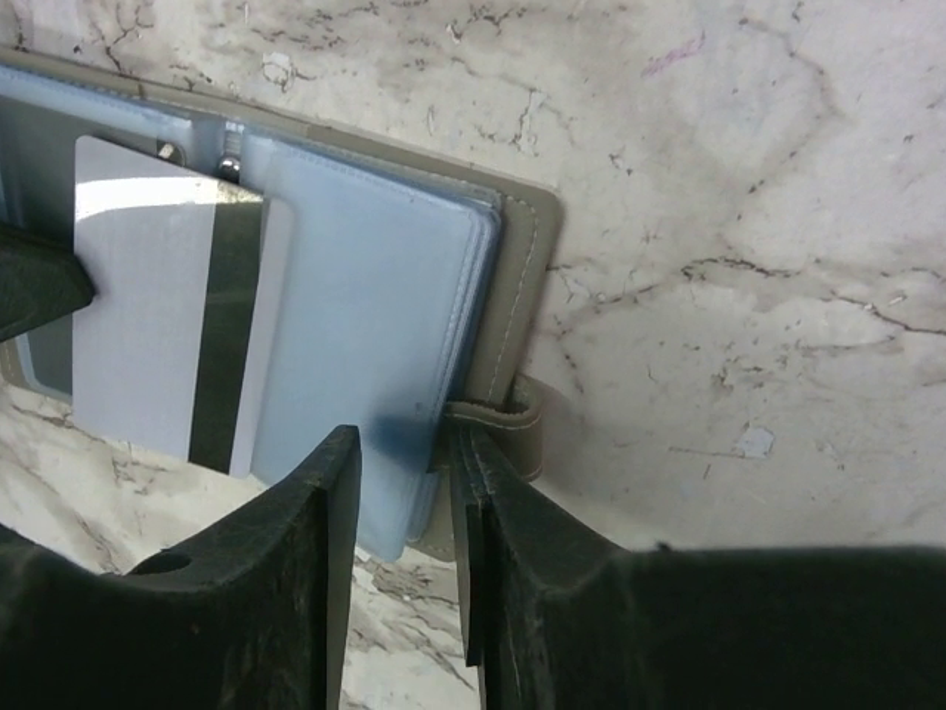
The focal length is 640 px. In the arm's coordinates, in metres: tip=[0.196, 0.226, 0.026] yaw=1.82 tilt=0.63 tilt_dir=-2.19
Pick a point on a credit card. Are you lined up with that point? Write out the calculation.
Credit card: pixel (169, 340)
Spot straight below the gripper: (409, 435)
Offset right in the picture ≈ -0.067 m
Offset up in the picture ≈ 0.015 m
Picture right, in the arm's axes = (cos(yaw), sin(yaw)) = (cos(1.82), sin(1.82)) = (-0.247, 0.969)
Picture up, in the arm's axes = (-sin(yaw), cos(yaw)) = (-0.969, -0.247)
Move = offset right * picture right + offset up * picture up = -0.067 * (-0.247, 0.969) + 0.015 * (-0.969, -0.247) = (0.002, -0.069) m
Target = tip + move = (0.196, 0.226) + (0.002, -0.069) = (0.198, 0.157) m
Distance to move = sqrt(0.002^2 + (-0.069)^2) = 0.069 m
Lined up (within 0.02 m)? 0.069 >= 0.02, so no
